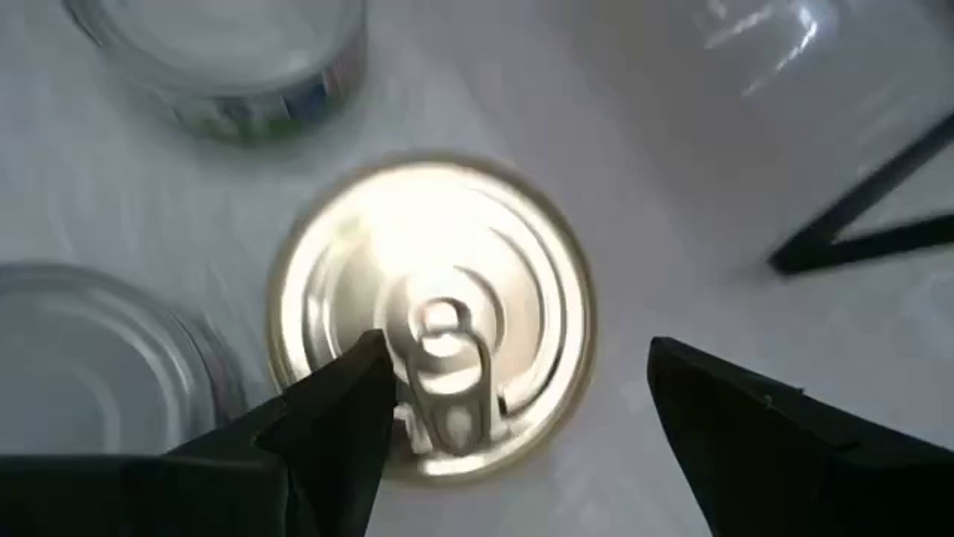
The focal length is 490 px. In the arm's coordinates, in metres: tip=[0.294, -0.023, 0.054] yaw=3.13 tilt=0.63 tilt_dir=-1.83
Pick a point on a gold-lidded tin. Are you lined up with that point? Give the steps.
Gold-lidded tin: at (433, 316)
Where the gripper would land if lowered vertically: (514, 358)
Error right in the picture ~ -0.021 m
Error up in the picture ~ 0.010 m
Picture right, in the arm's axes = (cos(yaw), sin(yaw)) = (cos(3.13), sin(3.13)) = (-1.000, 0.012)
Picture up, in the arm's axes = (-sin(yaw), cos(yaw)) = (-0.012, -1.000)
Move = error right * picture right + error up * picture up = -0.021 * (-1.000, 0.012) + 0.010 * (-0.012, -1.000) = (0.021, -0.010) m
New position = tip + move = (0.294, -0.023) + (0.021, -0.010) = (0.315, -0.033) m
Length of the move = sqrt(0.021**2 + (-0.010)**2) = 0.023 m
Lined up (within 0.02 m)? 0.023 >= 0.02, so no
